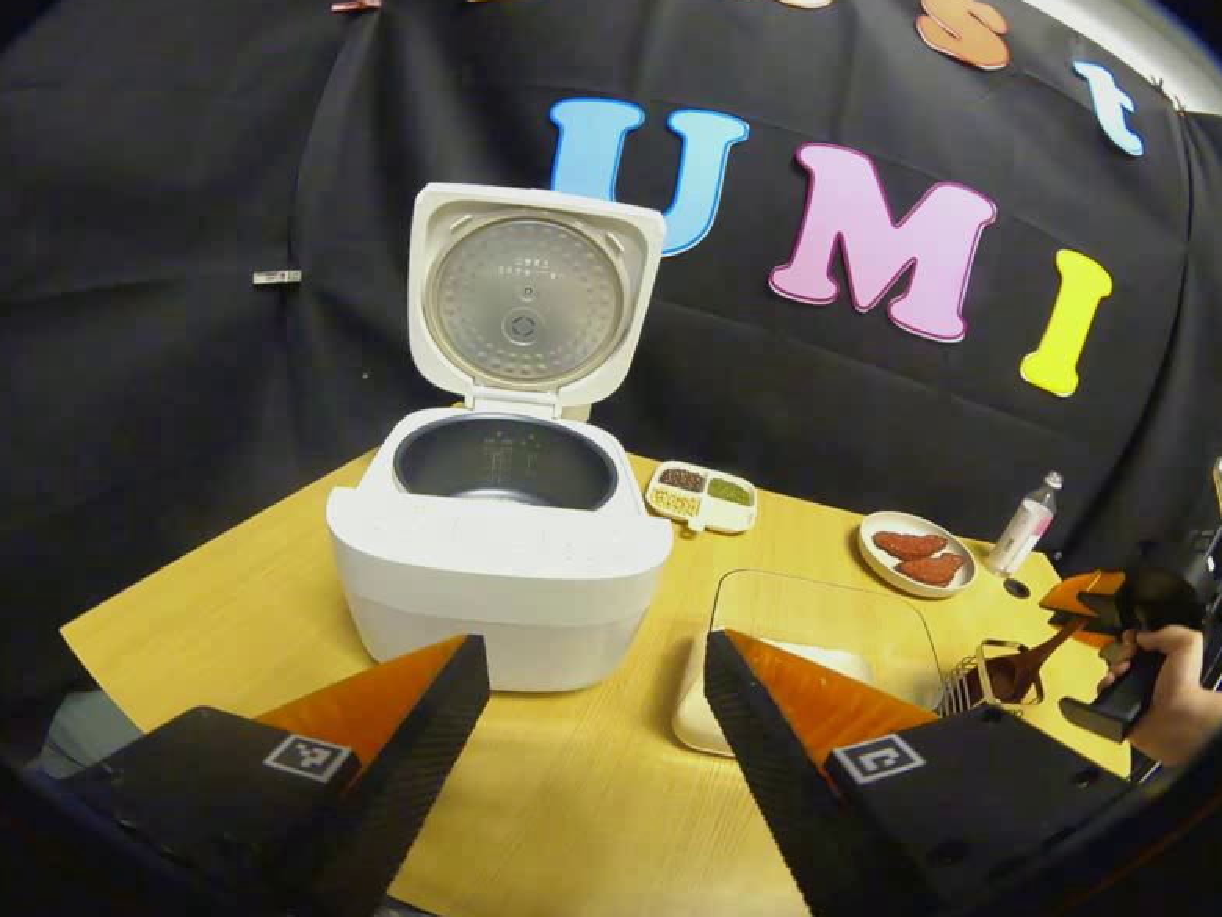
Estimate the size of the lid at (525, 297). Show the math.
Physical span ≈ 23.6 cm
Endpoints: (410, 289), (646, 307)
Span in the image = √((646 − 410)² + (307 − 289)²) = 237 px
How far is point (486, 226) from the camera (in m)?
0.427
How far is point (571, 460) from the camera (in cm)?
50.4
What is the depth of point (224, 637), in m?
0.315
